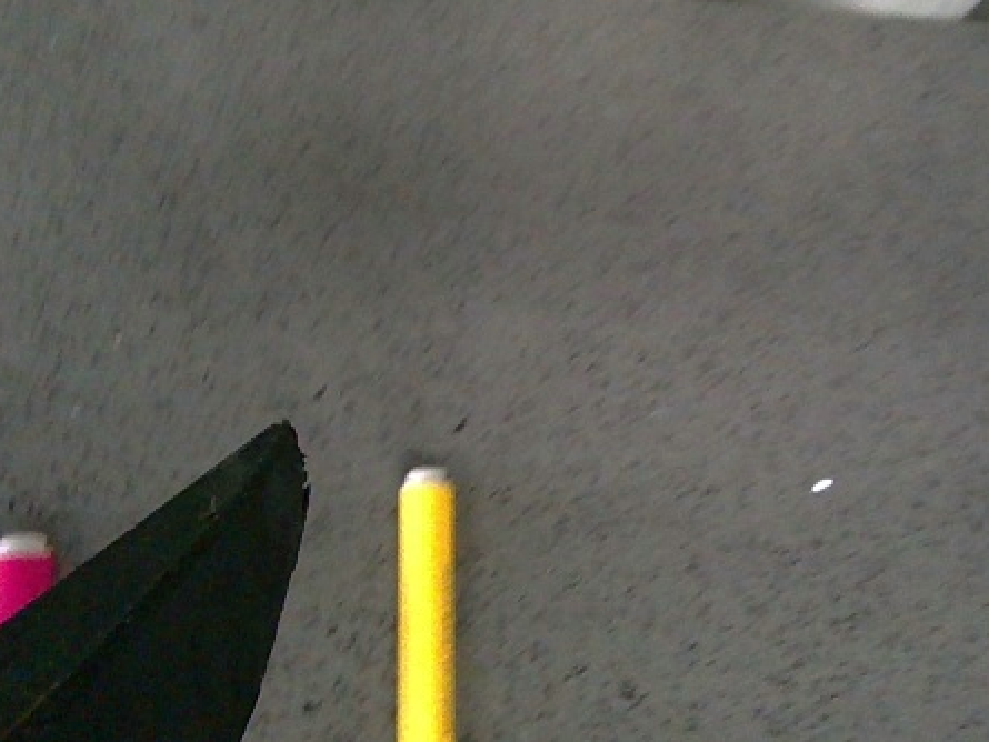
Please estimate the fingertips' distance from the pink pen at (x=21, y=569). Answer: Around 253 mm
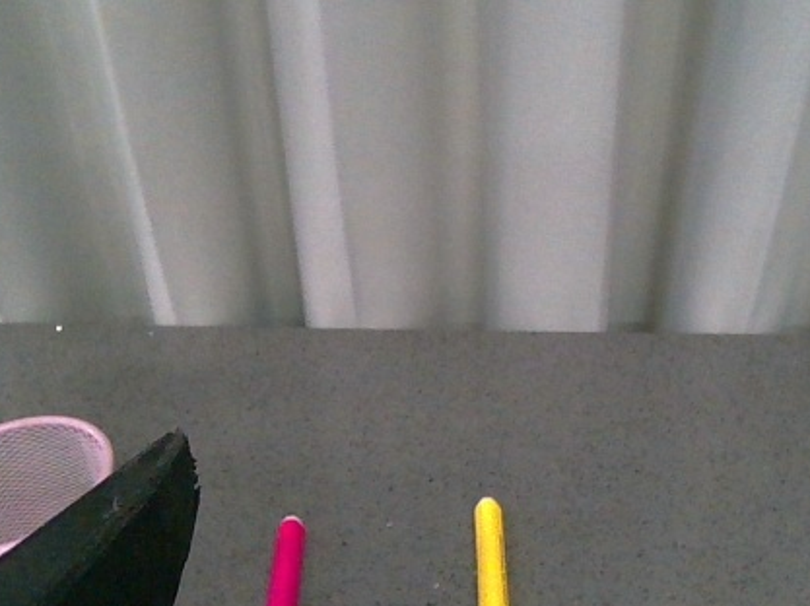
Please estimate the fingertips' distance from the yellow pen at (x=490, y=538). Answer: Around 357 mm
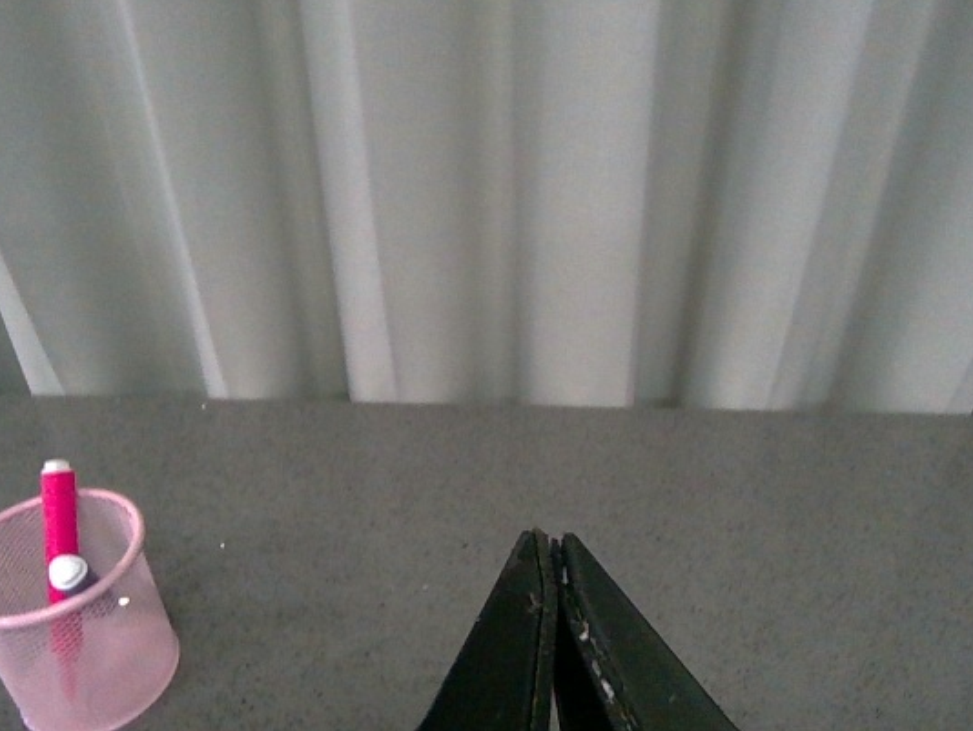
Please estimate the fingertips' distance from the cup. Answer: Around 326 mm
